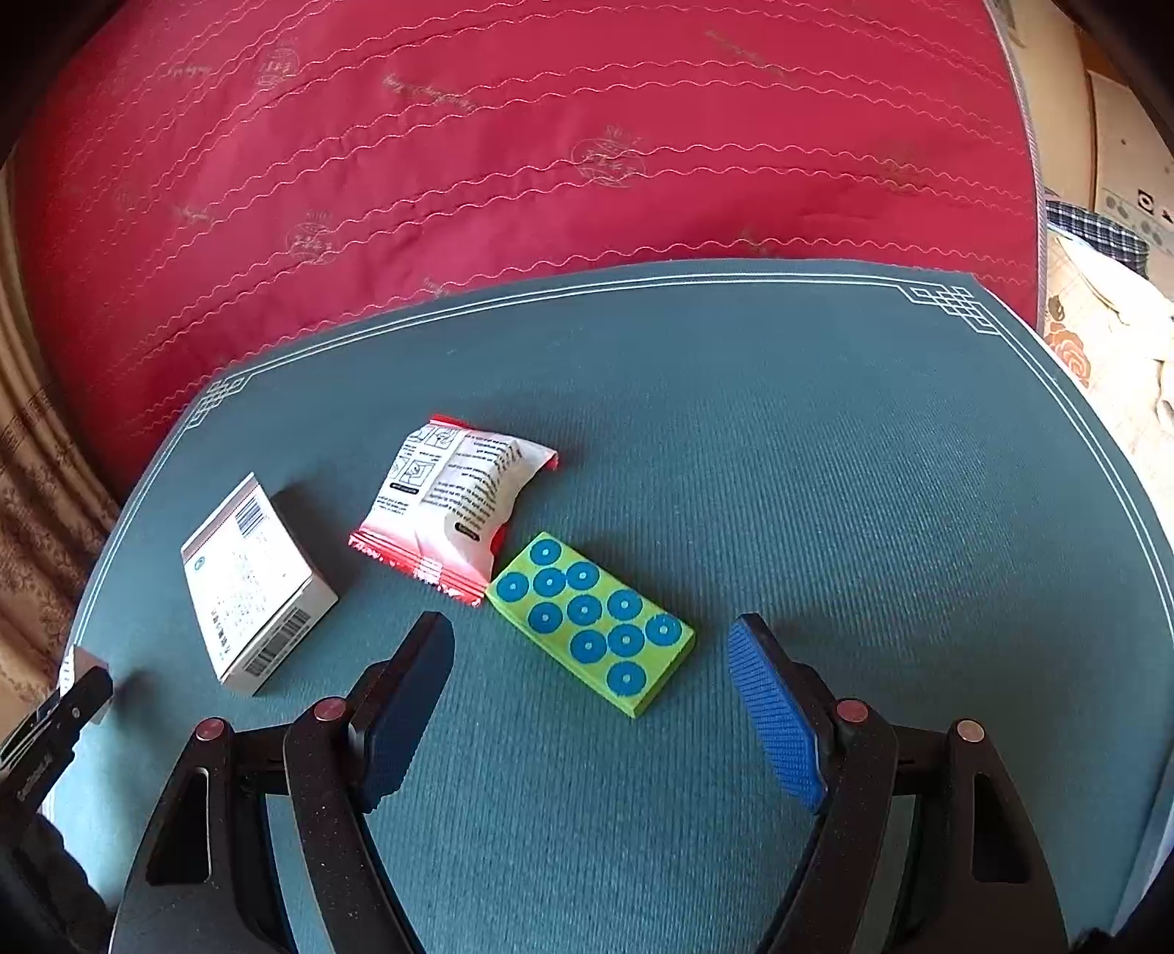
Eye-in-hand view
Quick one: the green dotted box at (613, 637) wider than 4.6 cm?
no
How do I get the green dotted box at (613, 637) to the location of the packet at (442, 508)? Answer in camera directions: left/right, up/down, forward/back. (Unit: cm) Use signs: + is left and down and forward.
[5.6, -3.5, 2.6]
